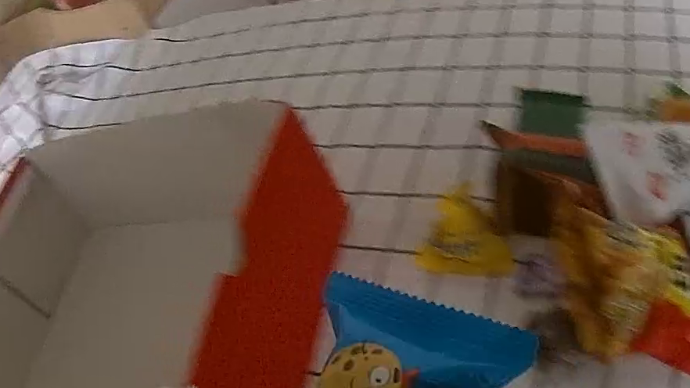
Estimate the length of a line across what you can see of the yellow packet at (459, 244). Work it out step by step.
Physical span ≈ 5.3 cm
Edge pixels: (424, 269), (493, 222)
Apparent span = √((493 − 424)² + (269 − 222)²) = 83 px
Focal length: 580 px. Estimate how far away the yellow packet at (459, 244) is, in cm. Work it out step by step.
Distance = focal length × physical span ÷ apparent span = 580 × 5.3 ÷ 83 = 37.0 cm
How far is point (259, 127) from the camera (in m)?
0.354
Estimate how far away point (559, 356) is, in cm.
30.0
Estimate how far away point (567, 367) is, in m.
0.309
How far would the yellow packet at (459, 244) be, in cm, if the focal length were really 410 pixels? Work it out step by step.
Distance = focal length × physical span ÷ apparent span = 410 × 5.3 ÷ 83 = 26.2 cm
